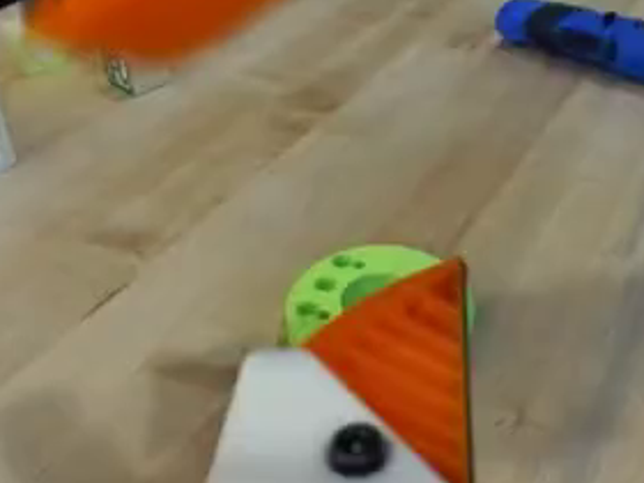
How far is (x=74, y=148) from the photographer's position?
0.55m

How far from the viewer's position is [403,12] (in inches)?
28.28

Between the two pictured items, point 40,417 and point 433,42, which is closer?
point 40,417

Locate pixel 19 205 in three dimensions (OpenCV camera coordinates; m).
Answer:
(-0.165, -0.020, 0.504)

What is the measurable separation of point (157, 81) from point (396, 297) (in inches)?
18.61

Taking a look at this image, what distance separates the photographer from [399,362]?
0.16 meters

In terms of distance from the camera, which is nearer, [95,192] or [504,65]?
[95,192]

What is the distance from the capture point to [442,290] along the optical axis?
0.17 m

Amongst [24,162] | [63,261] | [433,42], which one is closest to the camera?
[63,261]

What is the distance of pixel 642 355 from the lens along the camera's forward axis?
1.259ft

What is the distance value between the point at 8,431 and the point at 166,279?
0.11m

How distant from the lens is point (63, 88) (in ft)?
2.02

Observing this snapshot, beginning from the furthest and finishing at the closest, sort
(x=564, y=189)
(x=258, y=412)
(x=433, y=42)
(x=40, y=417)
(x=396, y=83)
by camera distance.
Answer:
(x=433, y=42) > (x=396, y=83) > (x=564, y=189) > (x=40, y=417) > (x=258, y=412)

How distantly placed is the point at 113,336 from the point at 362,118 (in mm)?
239

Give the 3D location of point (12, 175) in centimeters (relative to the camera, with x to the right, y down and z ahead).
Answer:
(-17.6, -3.8, 52.8)

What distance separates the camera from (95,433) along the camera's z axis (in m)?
0.37

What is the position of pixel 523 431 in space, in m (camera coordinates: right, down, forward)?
(0.087, 0.082, 0.352)

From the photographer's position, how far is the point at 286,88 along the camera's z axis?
60.9 cm

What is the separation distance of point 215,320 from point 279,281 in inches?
1.57

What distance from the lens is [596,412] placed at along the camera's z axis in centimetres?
35.8

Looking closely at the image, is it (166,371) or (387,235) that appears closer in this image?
(166,371)

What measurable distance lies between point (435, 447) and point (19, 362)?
0.30 metres

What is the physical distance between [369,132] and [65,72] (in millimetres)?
227
